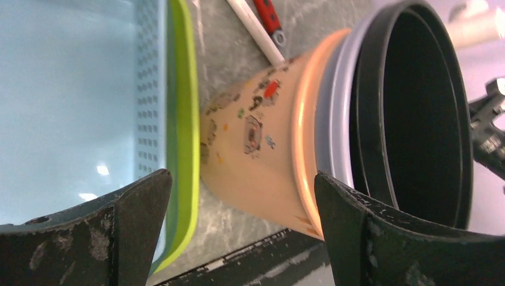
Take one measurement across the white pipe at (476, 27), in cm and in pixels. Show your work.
True size ~ 3.1 cm
Edges: (474, 16), (481, 43)
Size in pixels = sqrt((481 - 474)**2 + (43 - 16)**2) = 28 px
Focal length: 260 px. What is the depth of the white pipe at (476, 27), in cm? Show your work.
Depth = focal length * true size / size in pixels = 260 * 3.1 / 28 = 28.8 cm
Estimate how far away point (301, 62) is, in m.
0.235
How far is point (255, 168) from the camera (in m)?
0.257
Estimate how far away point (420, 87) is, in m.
0.313
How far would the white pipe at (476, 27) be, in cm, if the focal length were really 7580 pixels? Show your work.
Depth = focal length * true size / size in pixels = 7580 * 3.1 / 28 = 839.2 cm
